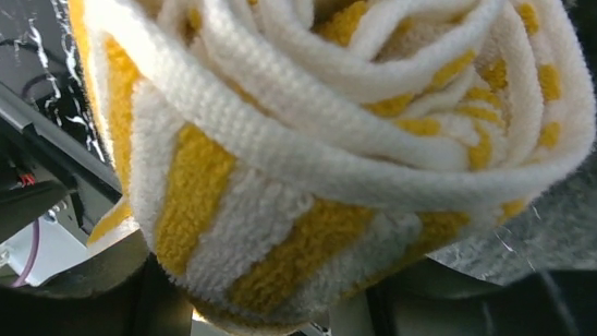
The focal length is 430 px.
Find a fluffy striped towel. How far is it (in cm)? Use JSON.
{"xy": [338, 80], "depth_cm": 6.2}
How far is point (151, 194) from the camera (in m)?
0.070
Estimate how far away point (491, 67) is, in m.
0.073
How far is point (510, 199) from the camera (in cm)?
6.1
